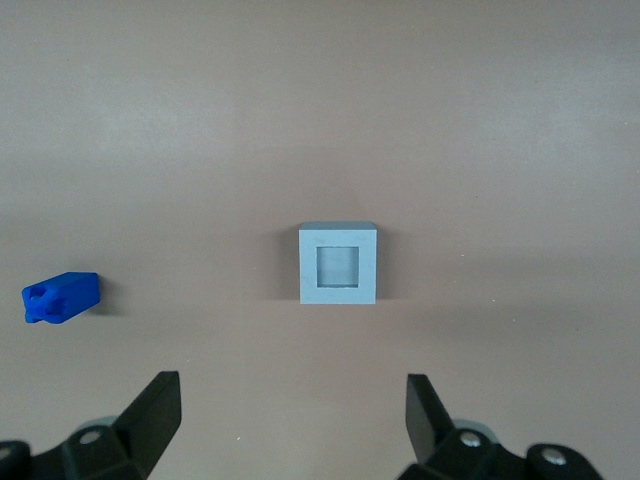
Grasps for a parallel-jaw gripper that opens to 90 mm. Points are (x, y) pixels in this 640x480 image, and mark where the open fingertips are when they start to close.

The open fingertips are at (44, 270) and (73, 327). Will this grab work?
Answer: Yes

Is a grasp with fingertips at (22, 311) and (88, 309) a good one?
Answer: Yes

